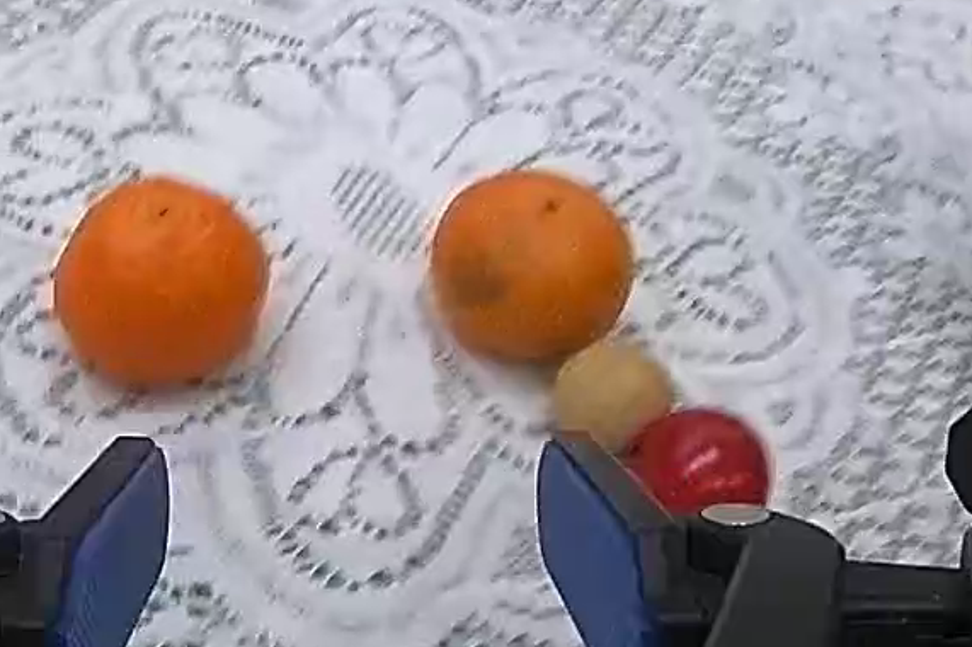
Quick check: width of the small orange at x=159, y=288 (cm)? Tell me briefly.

Around 4.4 centimeters across.

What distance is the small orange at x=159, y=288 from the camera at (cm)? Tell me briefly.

Looks like 26.2 centimeters.

